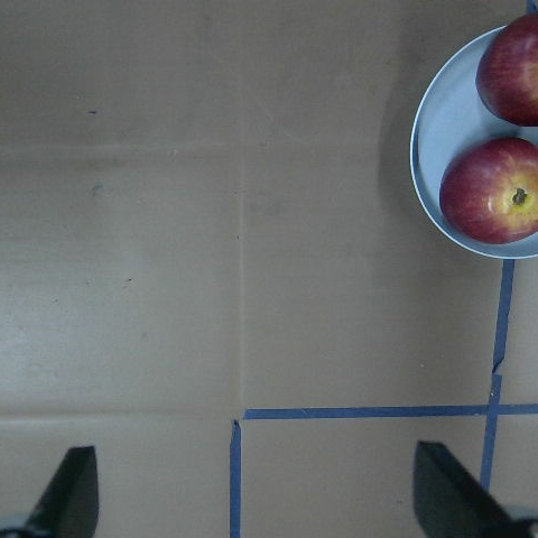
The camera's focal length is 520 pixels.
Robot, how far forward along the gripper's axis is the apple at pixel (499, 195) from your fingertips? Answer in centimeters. 21
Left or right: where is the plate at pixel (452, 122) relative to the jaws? right
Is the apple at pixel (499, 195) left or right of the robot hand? right
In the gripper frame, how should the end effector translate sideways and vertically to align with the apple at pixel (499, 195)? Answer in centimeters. 19 to the right, 9 up
